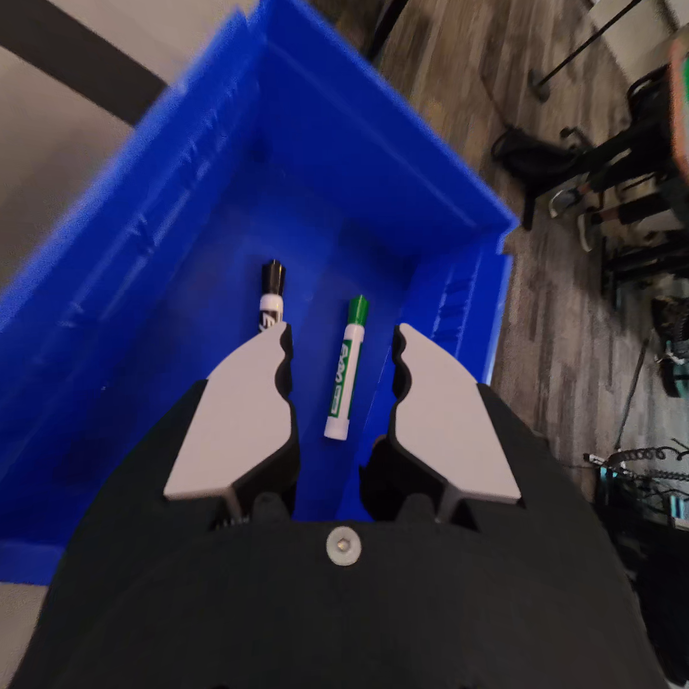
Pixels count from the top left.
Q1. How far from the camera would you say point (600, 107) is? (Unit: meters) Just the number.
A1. 2.709

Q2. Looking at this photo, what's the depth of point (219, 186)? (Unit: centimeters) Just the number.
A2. 20.6

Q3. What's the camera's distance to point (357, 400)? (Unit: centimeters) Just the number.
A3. 25.3

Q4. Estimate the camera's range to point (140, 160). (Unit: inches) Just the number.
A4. 4.4

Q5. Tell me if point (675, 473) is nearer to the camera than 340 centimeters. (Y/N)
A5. Y

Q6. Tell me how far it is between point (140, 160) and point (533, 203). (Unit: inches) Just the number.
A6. 91.8

